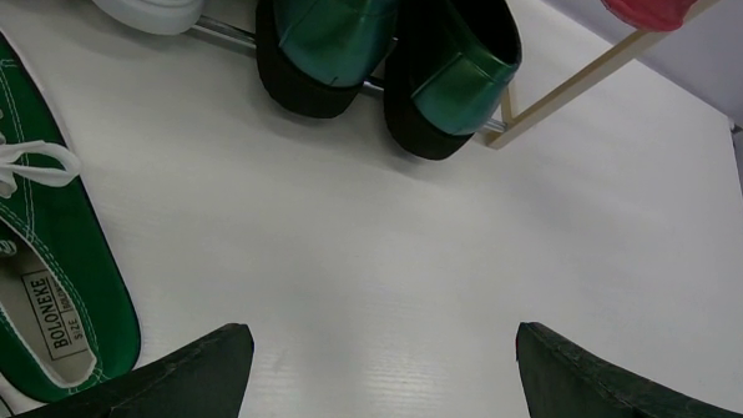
Is the green canvas sneaker at 70,337 at a distance of less than 6in from the tips of the gripper fingers?
no
